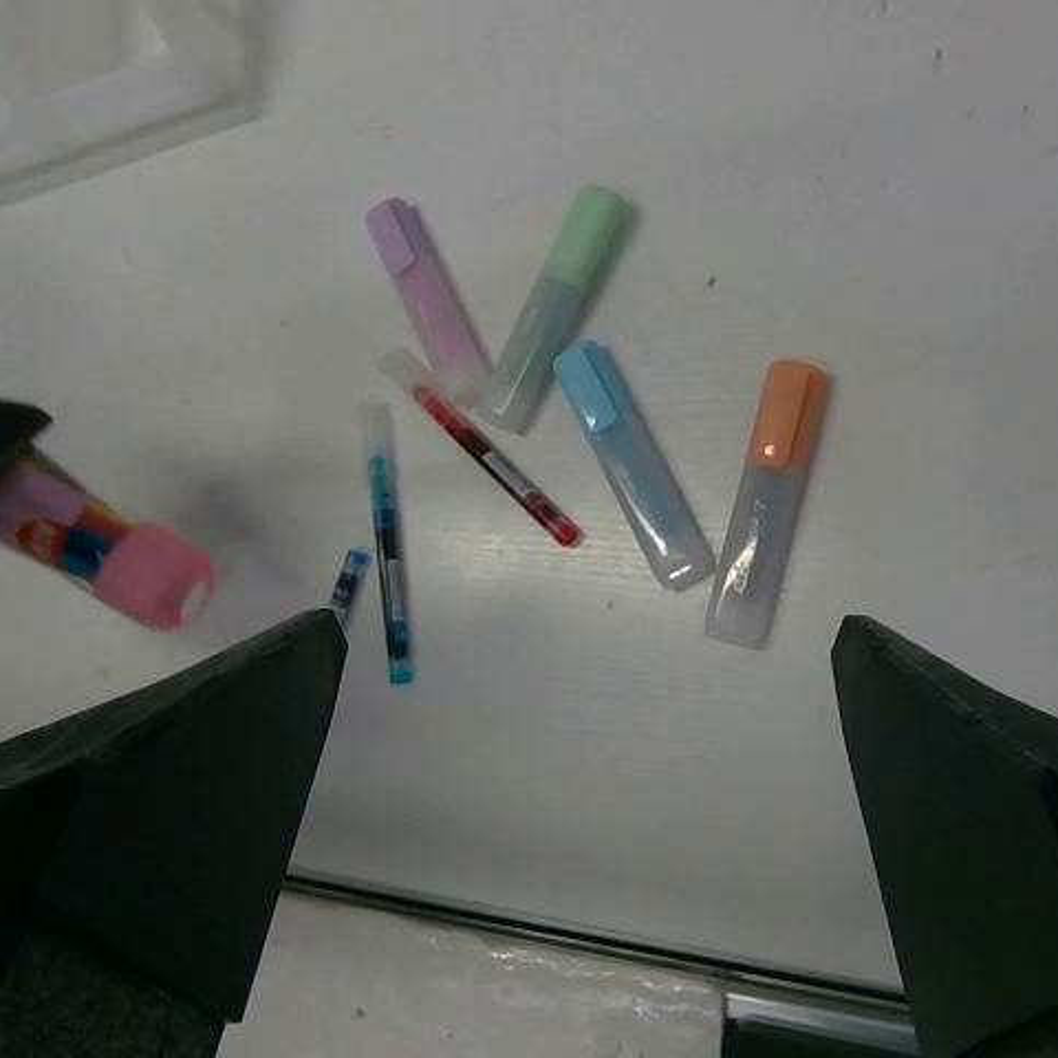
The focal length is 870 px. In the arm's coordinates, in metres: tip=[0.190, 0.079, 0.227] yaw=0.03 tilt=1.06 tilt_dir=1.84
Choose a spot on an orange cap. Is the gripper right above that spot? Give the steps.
Orange cap: at (796, 386)
Going straight down, the gripper lands at: (811, 641)
Gap right in the picture ≈ -0.001 m
Gap up in the picture ≈ 0.100 m
Picture right, in the arm's axes = (cos(yaw), sin(yaw)) = (cos(0.03), sin(0.03)) = (1.000, 0.030)
Picture up, in the arm's axes = (-sin(yaw), cos(yaw)) = (-0.030, 1.000)
Move = gap right × picture right + gap up × picture up = -0.001 × (1.000, 0.030) + 0.100 × (-0.030, 1.000) = (-0.004, 0.100) m
Target = tip + move = (0.190, 0.079) + (-0.004, 0.100) = (0.186, 0.179) m
Distance to move = √((-0.004)² + 0.100²) = 0.100 m
Lined up (within 0.02 m)? 0.100 ≥ 0.02, so no
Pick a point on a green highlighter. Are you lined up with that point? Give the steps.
Green highlighter: at (594, 221)
Going straight down, the gripper lands at: (811, 641)
Gap right in the picture ≈ -0.089 m
Gap up in the picture ≈ 0.187 m
Picture right, in the arm's axes = (cos(yaw), sin(yaw)) = (cos(0.03), sin(0.03)) = (1.000, 0.030)
Picture up, in the arm's axes = (-sin(yaw), cos(yaw)) = (-0.030, 1.000)
Move = gap right × picture right + gap up × picture up = -0.089 × (1.000, 0.030) + 0.187 × (-0.030, 1.000) = (-0.095, 0.184) m
Target = tip + move = (0.190, 0.079) + (-0.095, 0.184) = (0.095, 0.263) m
Distance to move = √((-0.095)² + 0.184²) = 0.207 m
Lined up (within 0.02 m)? 0.207 ≥ 0.02, so no
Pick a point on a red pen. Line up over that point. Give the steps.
Red pen: at (400, 364)
Going straight down, the gripper lands at: (811, 641)
Gap right in the picture ≈ -0.199 m
Gap up in the picture ≈ 0.136 m
Picture right, in the arm's axes = (cos(yaw), sin(yaw)) = (cos(0.03), sin(0.03)) = (1.000, 0.030)
Picture up, in the arm's axes = (-sin(yaw), cos(yaw)) = (-0.030, 1.000)
Move = gap right × picture right + gap up × picture up = -0.199 × (1.000, 0.030) + 0.136 × (-0.030, 1.000) = (-0.203, 0.130) m
Target = tip + move = (0.190, 0.079) + (-0.203, 0.130) = (-0.013, 0.209) m
Distance to move = √((-0.203)² + 0.130²) = 0.241 m
Lined up to begin with (within 0.02 m)? 0.241 ≥ 0.02, so no
